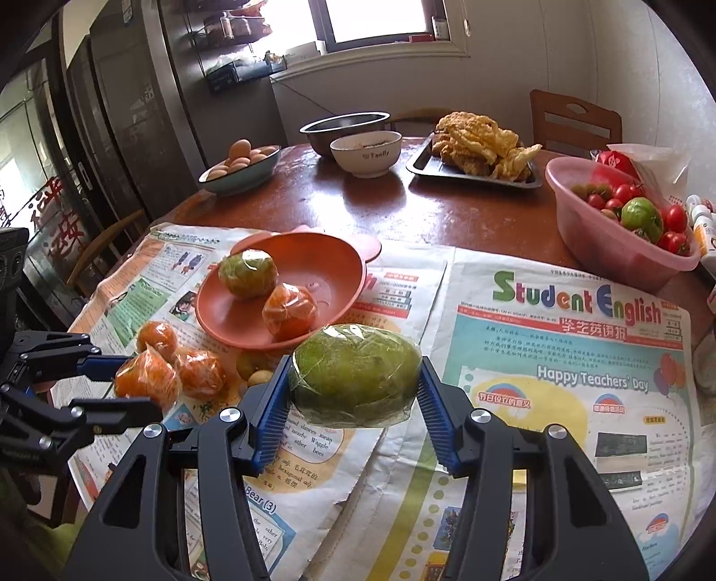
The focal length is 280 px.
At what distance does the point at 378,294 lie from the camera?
223 millimetres

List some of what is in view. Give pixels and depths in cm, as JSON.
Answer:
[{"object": "wrapped green fruit", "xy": [356, 373], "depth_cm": 9.3}]

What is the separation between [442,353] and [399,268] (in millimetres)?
92

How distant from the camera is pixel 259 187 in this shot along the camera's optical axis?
1.561 ft

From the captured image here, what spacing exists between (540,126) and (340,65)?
2.853 ft

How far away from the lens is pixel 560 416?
0.405 feet

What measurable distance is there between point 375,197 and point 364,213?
0.145ft

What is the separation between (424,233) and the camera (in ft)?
0.908

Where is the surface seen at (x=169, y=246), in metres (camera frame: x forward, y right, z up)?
(0.378, -0.310, 0.082)

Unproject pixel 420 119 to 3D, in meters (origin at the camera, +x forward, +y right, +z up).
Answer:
(0.996, 0.288, 0.767)

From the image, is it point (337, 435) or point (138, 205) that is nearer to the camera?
point (337, 435)

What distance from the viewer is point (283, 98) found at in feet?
3.442

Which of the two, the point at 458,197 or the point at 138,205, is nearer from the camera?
the point at 458,197

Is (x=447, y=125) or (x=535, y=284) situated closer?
(x=535, y=284)

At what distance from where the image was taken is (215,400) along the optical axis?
17.7 centimetres

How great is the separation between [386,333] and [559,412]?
13.1 centimetres

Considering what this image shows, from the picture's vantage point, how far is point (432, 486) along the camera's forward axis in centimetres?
11.8

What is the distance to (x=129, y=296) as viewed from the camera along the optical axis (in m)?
0.307
